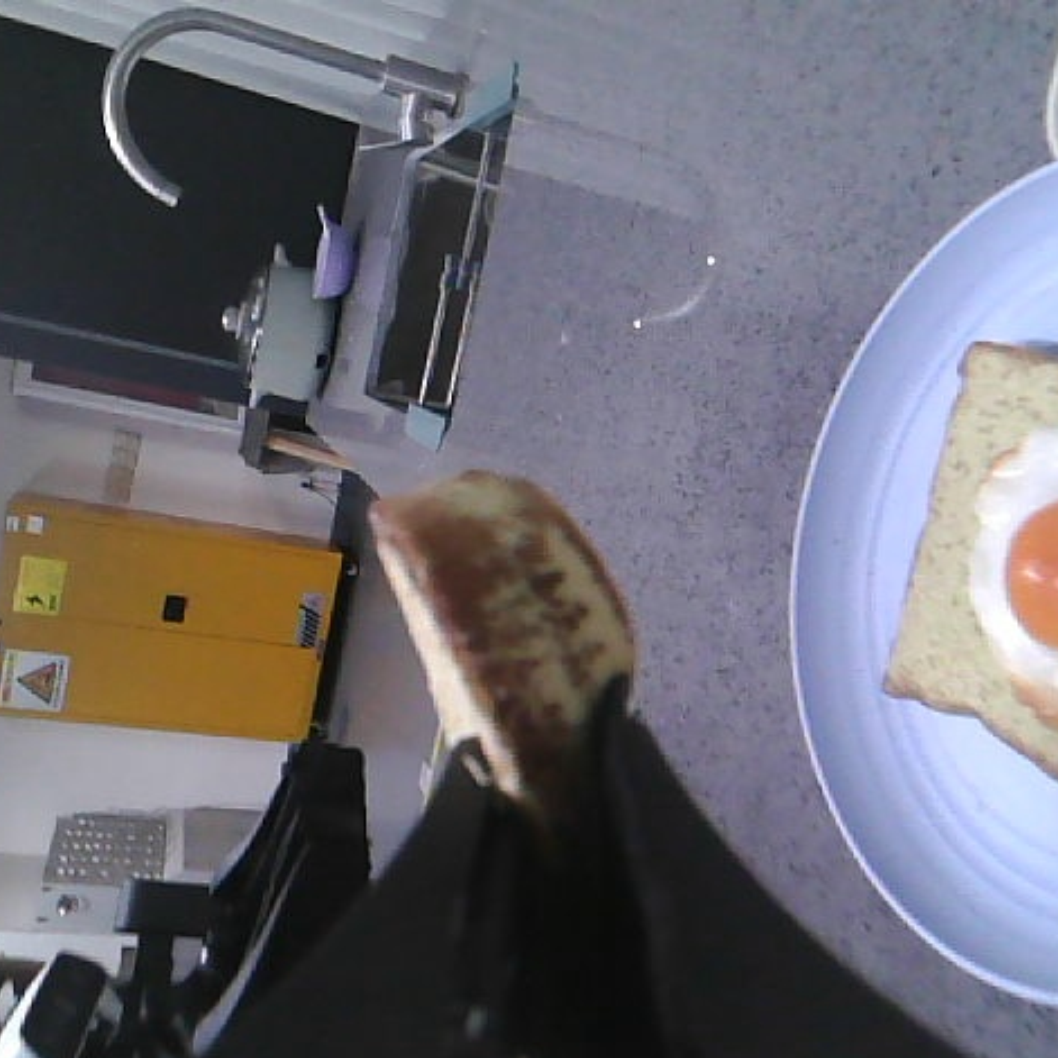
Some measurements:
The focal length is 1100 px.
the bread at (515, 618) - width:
22 mm.
